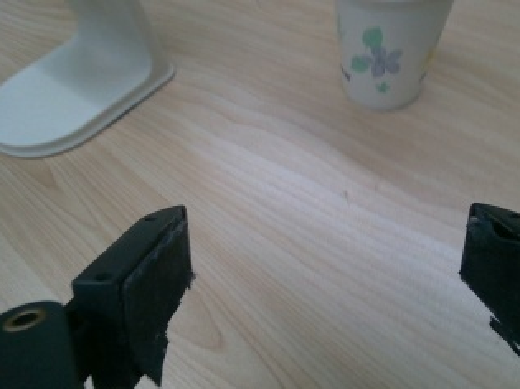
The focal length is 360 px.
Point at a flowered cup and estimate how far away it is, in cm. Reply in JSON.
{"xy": [388, 28], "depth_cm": 18.3}
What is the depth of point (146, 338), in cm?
7.0
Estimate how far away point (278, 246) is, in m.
0.19
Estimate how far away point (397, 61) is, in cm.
20.1
